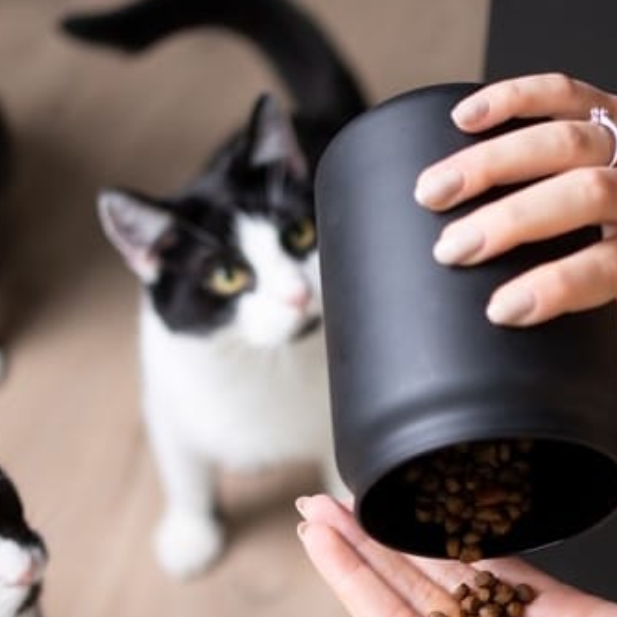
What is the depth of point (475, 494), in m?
0.71
